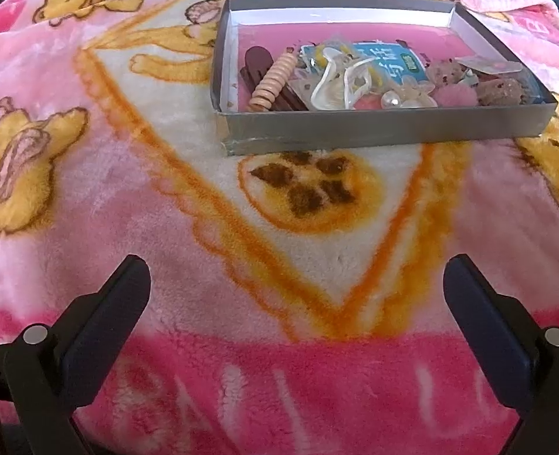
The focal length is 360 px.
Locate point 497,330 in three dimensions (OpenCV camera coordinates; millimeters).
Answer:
(53, 28, 76)

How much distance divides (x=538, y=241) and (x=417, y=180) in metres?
0.10

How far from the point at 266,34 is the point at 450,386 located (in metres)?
0.38

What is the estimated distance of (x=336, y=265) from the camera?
0.20 meters

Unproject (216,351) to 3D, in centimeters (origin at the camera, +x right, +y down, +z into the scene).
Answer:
(-3.2, 6.3, 17.3)

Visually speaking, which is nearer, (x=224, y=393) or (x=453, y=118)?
(x=224, y=393)

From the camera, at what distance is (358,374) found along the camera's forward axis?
16.9 cm

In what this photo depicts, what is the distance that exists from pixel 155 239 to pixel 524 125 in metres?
0.31

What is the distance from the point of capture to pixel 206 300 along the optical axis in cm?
18.9

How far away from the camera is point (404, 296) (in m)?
0.19

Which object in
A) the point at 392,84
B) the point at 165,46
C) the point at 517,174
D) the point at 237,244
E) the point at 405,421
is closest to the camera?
the point at 405,421

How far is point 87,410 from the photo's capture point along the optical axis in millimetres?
147

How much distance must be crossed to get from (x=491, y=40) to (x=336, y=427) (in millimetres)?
409

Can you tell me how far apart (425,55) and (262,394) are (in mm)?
358

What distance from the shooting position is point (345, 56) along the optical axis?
244mm

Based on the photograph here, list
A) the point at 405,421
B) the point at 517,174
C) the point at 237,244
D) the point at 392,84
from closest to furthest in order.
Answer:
the point at 405,421 < the point at 237,244 < the point at 517,174 < the point at 392,84

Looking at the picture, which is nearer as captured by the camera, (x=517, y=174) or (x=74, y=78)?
(x=517, y=174)

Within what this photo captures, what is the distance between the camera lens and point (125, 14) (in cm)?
40.3

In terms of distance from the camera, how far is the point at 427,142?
0.27m

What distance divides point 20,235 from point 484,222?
1.020ft

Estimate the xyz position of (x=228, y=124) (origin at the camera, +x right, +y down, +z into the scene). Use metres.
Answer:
(-0.035, -0.069, 0.236)

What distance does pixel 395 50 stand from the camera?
13.33 inches

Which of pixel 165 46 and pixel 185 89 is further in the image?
pixel 165 46
